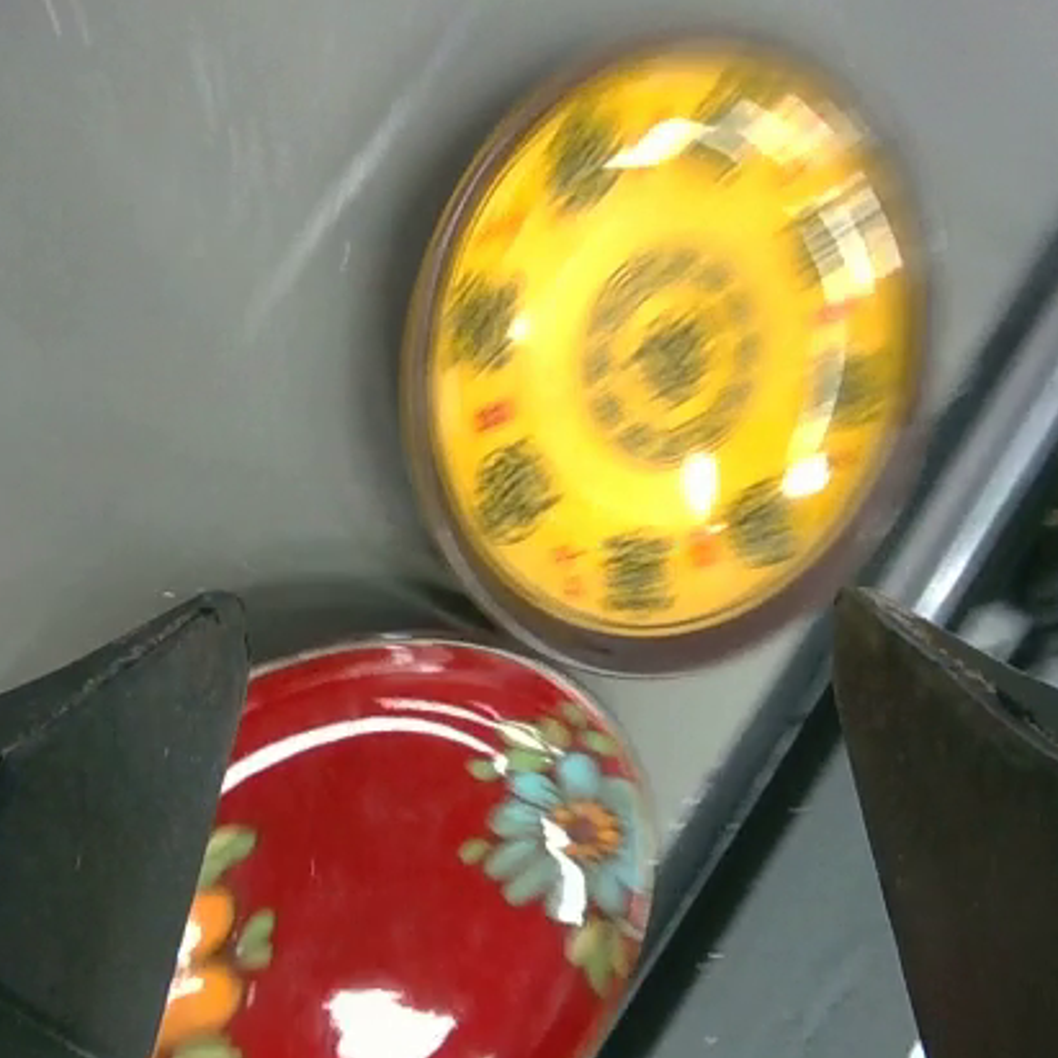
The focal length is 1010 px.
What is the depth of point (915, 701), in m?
0.115
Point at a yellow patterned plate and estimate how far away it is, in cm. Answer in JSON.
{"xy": [660, 374], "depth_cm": 25.0}
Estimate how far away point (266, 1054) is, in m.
0.234
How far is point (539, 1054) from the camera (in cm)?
26.2
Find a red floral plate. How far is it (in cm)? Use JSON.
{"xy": [420, 915], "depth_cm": 24.6}
